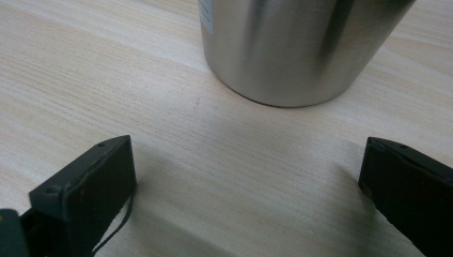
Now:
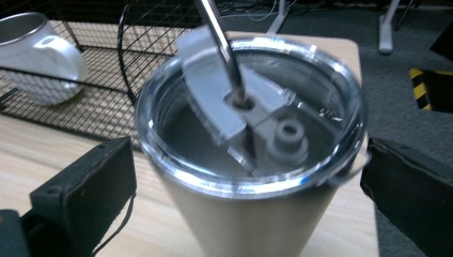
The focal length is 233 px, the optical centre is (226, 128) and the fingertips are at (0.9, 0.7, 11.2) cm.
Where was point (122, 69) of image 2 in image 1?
out of view
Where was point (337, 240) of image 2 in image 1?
[418, 68]
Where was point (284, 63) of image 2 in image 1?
out of view
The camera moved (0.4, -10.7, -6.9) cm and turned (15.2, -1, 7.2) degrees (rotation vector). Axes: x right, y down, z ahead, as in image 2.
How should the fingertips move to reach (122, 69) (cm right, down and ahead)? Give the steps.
In image 1: out of view, so can't triangulate
Depth ≈ 19.3 cm
Right of the camera = (x − centre x) × depth ÷ focal length = (122 − 226) × 19.3 ÷ 233 = -8.6 cm
Down from the camera = (y − centre y) × depth ÷ focal length = (69 − 128) × 19.3 ÷ 233 = -4.9 cm
Offset = (right, down, depth) − fingertips = (-8.6, -4.9, 19.3) − (0.9, 0.7, 11.2) = (-9.5, -5.6, 8.1) cm
Between the fingers? no
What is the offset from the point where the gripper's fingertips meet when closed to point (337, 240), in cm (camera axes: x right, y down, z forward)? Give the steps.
In image 1: (418, 68)
Lens distortion: small
Corrected for the turn = (418, 68) rotated by (-15.2, 1, -7.2) degrees = (411, 108)
Shift in y = 108 − 240 = -132 px
Pixels from centre = 108 − 128 = -20 px
Depth = (focal length × move down − pixels from centre × move ahead) ÷ shift = (233 × (-10.7) − (-20) × (-6.9)) ÷ (-132) = (-2493.1 − 138) ÷ (-132) = -2631.1 ÷ (-132) = 19.9 cm
Right of the camera ≈ 9.6 cm
Down from the camera ≈ 9.7 cm
Offset = (right, down, depth) − fingertips = (9.6, 9.7, 19.9) − (0.9, 0.7, 11.2) = (8.7, 9.0, 8.7) cm
Between the fingers? no
